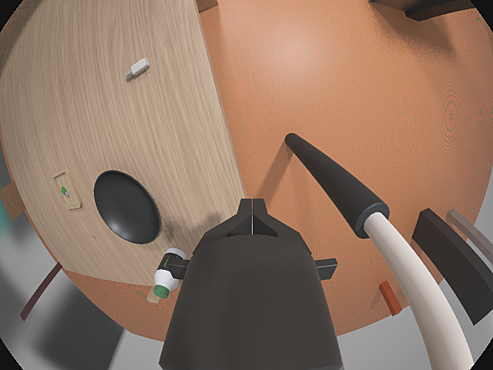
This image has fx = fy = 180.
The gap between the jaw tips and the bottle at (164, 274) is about 10.0 in.
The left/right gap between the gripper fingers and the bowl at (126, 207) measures 10.1 in left.
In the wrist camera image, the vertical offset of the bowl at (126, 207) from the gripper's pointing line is 3.5 in down.
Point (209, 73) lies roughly 7.8 in from the fingertips.
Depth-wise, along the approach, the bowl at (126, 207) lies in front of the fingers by 4.8 in.
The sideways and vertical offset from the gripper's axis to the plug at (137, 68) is 6.9 in left and 6.4 in up.
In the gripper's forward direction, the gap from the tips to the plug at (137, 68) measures 4.6 in.
